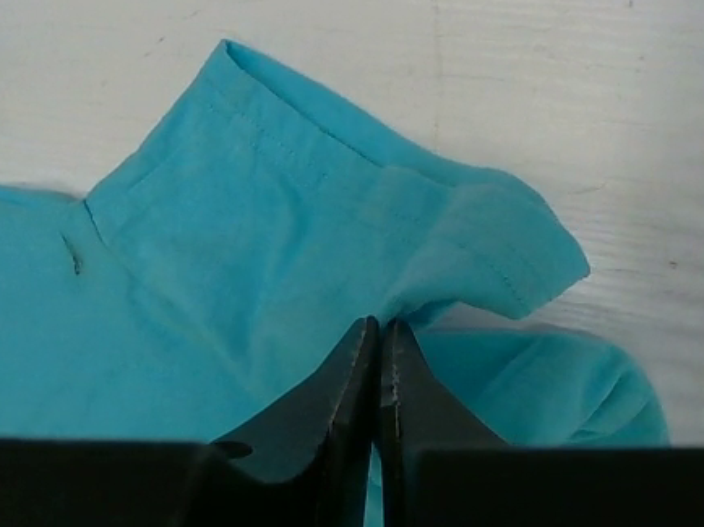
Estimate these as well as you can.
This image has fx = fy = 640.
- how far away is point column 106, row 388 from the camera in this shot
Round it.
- Around 23 cm
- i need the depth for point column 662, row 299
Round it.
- Around 20 cm
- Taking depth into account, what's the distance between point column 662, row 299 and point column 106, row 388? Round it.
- Around 19 cm
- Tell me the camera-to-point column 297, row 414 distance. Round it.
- Around 9 cm
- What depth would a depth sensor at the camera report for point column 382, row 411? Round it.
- Around 9 cm
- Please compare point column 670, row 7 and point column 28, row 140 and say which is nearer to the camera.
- Point column 670, row 7
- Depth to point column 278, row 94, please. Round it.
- Around 22 cm
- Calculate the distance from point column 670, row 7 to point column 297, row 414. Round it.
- Around 18 cm
